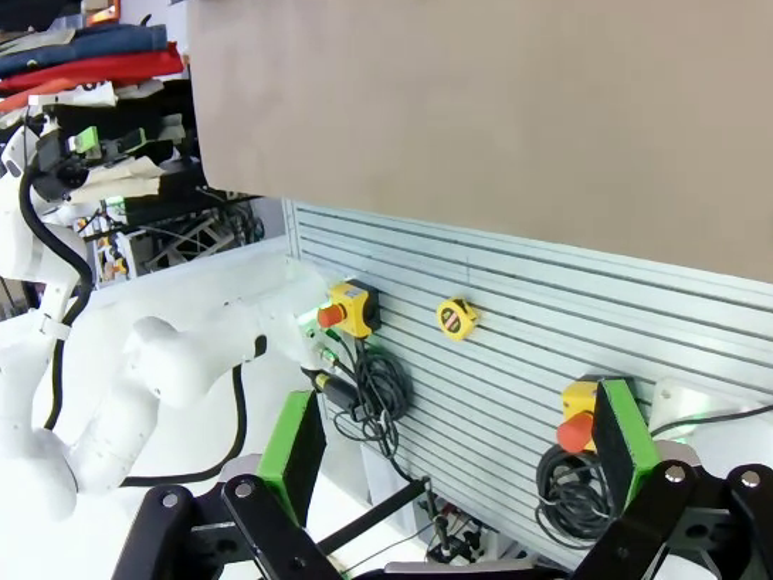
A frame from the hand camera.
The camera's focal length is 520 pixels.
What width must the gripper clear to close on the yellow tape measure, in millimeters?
59 mm or so.
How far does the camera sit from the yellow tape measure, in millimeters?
Maybe 738 mm.
